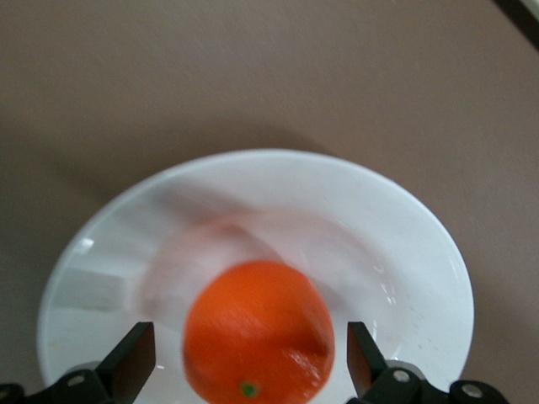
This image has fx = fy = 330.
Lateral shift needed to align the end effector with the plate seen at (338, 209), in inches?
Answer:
1.7 to the right
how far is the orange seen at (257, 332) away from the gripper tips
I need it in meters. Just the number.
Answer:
0.025
